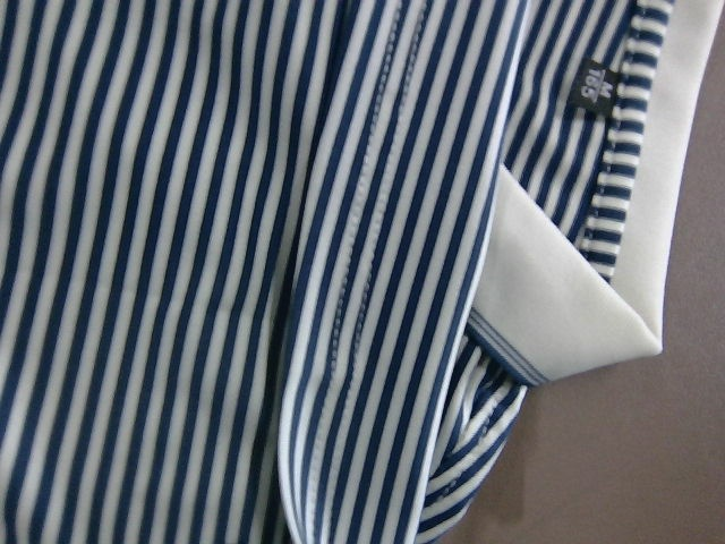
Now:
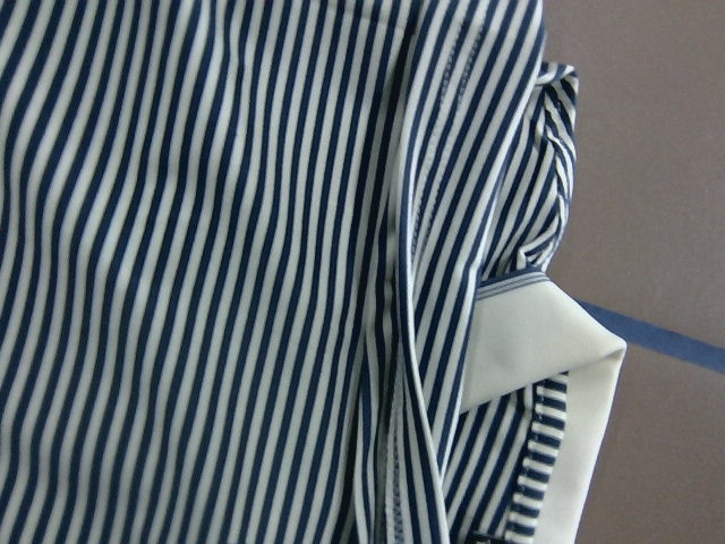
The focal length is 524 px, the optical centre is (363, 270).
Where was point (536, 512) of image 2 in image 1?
[660, 43]
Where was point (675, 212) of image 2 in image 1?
out of view
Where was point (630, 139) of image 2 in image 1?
out of view
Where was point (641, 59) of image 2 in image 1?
out of view
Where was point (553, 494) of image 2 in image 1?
[680, 24]
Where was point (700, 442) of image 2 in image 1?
out of view
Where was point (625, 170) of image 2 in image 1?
out of view
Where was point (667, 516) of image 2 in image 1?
out of view
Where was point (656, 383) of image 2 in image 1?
out of view
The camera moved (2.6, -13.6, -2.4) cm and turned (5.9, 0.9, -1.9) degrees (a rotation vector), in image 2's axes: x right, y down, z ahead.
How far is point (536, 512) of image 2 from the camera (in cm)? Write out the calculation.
In image 1: (660, 43)
Lens distortion: small
Without the rotation = (660, 43) rotated by (-5.9, -0.9, 1.9) degrees = (645, 115)
Shift in y = 115 - 512 = -397 px
Pixels from centre = 115 - 270 = -155 px
Depth = (focal length × move down - pixels from centre × move ahead) / shift = (524 × (-13.6) - (-155) × (-2.4)) / (-397) = (-7126.4 - 372) / (-397) = -7498.4 / (-397) = 18.9 cm
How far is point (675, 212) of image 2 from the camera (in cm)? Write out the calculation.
In image 1: out of view, so can't triangulate
Estimated depth ≈ 21.7 cm
